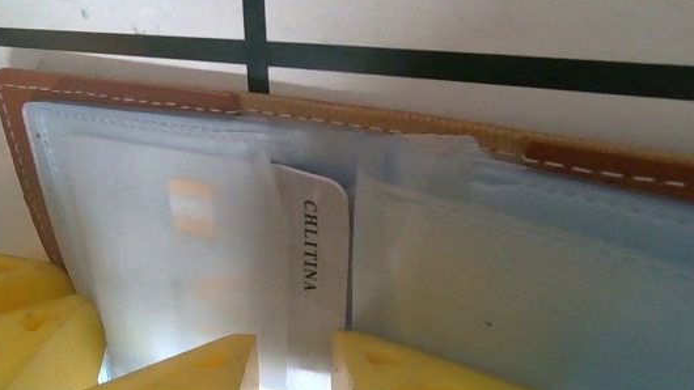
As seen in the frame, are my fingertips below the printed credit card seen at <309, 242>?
yes
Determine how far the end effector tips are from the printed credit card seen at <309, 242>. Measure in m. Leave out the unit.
0.023
